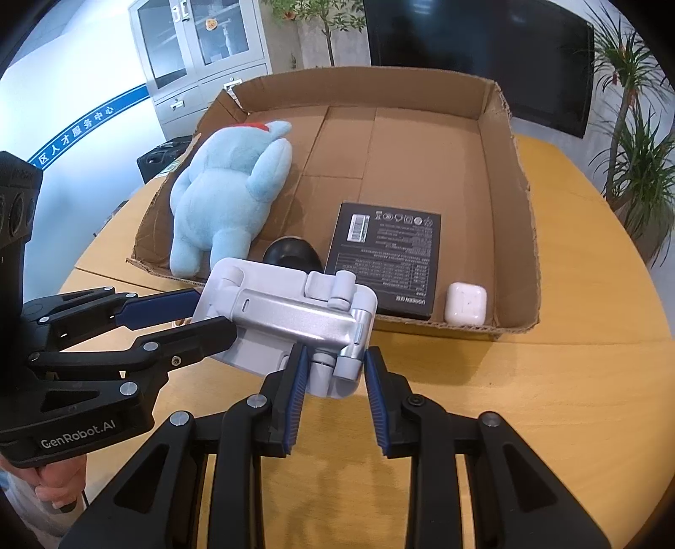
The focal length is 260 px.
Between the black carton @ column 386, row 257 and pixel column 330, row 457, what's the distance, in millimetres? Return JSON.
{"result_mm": 177}
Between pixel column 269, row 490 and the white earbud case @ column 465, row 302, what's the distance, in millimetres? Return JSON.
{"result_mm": 242}
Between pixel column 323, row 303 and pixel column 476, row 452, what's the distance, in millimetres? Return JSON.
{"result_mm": 98}
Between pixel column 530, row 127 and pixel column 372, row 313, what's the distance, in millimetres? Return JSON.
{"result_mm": 1415}
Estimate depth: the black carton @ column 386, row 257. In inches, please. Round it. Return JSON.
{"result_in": 9}
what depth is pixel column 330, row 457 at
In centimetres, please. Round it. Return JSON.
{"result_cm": 17}
